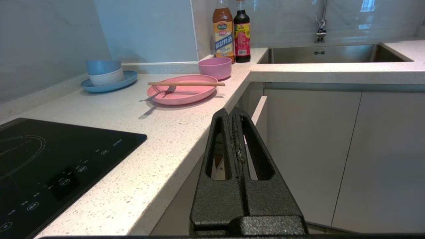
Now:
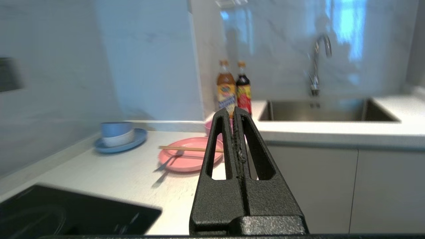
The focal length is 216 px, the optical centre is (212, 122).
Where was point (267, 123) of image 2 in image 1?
[267, 66]
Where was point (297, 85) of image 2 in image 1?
[302, 30]
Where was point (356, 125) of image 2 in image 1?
[362, 65]
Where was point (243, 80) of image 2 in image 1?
[242, 17]
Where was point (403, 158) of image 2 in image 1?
[408, 99]
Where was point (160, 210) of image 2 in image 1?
[145, 136]
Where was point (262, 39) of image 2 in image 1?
out of view
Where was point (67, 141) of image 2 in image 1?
[51, 79]
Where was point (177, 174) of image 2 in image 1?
[165, 108]
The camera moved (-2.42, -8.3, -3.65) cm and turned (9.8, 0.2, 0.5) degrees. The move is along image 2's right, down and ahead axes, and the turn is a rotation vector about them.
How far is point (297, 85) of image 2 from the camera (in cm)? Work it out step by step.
In image 1: (302, 30)
Lens distortion: small
Without the rotation = (302, 30) rotated by (-9.8, -0.2, -0.5) degrees = (296, 70)
Disparity in y = 70 - 85 = -15 px
Pixels from centre = 70 - 122 = -52 px
Depth = (focal length · move down - pixels from centre · move ahead) / disparity = (216 · (-8.3) - (-52) · (-3.65)) / (-15) = (-1792.8 - 189.8) / (-15) = -1982.6 / (-15) = 132.2 cm
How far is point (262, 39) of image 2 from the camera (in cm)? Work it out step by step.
In image 1: out of view, so can't triangulate
Depth ≈ 127.2 cm
